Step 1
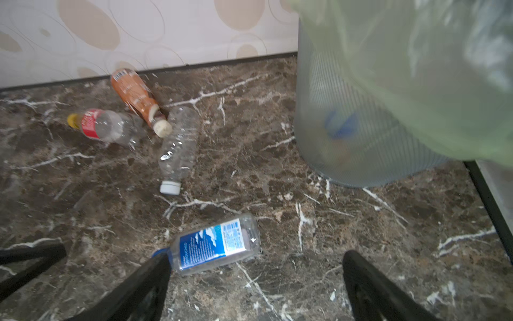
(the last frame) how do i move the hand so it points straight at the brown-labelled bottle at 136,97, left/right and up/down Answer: Left: 24 centimeters and up: 3 centimeters.
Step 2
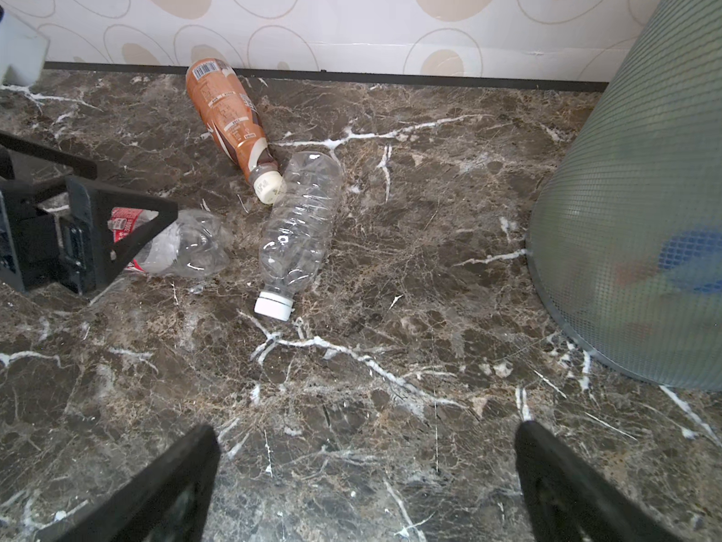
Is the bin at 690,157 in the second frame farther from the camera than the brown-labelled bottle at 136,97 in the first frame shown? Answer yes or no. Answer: No.
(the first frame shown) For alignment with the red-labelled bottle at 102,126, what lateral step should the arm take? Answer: Left: 29 centimeters.
